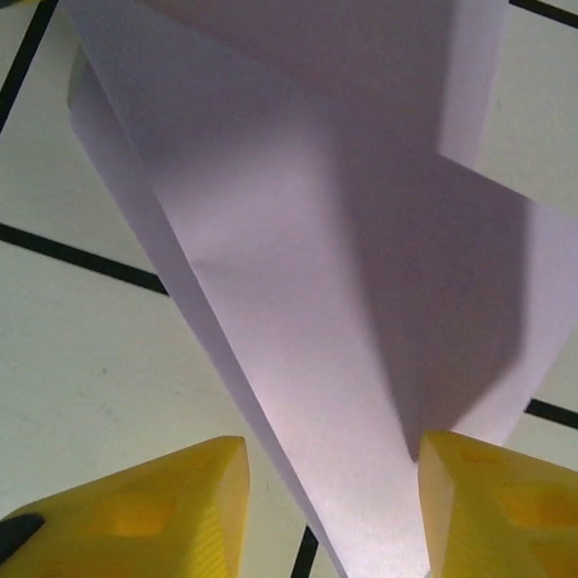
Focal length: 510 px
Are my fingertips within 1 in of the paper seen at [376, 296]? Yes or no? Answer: no
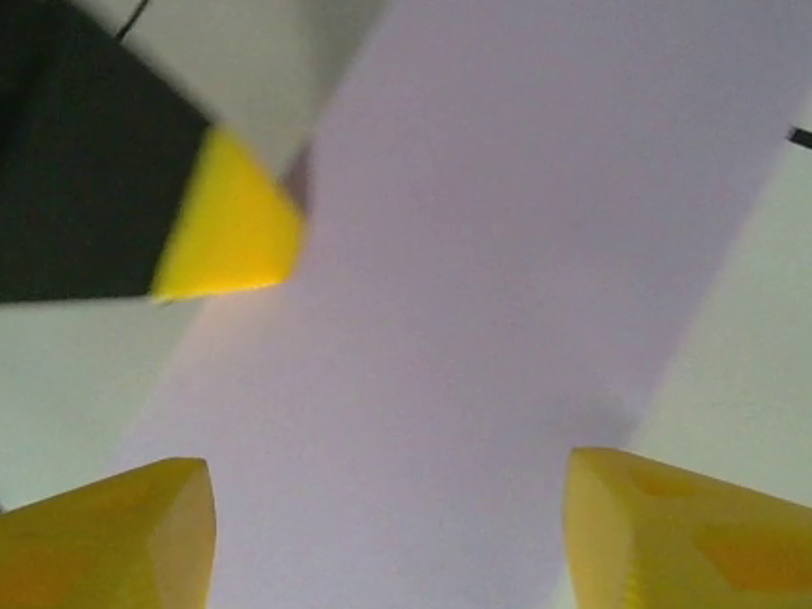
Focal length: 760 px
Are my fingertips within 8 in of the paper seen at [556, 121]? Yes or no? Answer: yes
